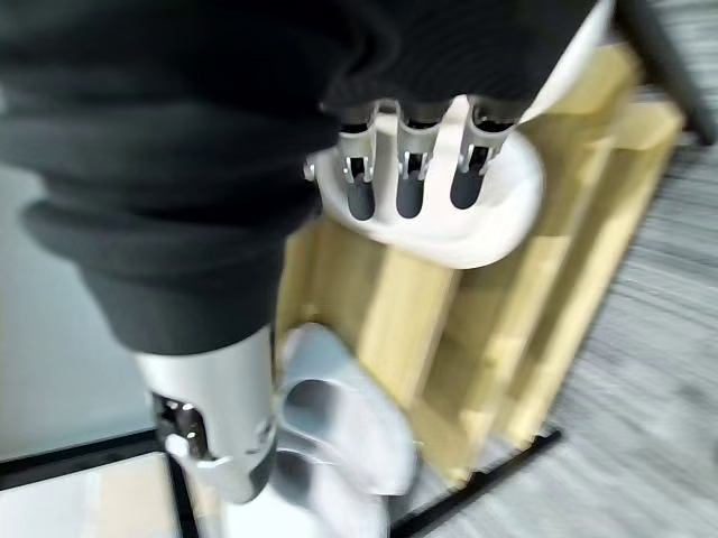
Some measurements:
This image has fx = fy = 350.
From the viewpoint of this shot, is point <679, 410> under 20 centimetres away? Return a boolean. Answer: False
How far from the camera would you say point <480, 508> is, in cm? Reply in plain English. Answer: In this image, the depth of point <480, 508> is roughly 79.9 centimetres.
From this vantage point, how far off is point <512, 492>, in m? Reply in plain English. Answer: The range from the camera to point <512, 492> is 0.740 metres.
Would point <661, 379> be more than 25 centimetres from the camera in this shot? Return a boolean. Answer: True
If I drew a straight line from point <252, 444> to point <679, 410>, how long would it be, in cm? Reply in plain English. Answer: The distance from point <252, 444> to point <679, 410> is 70.8 centimetres.
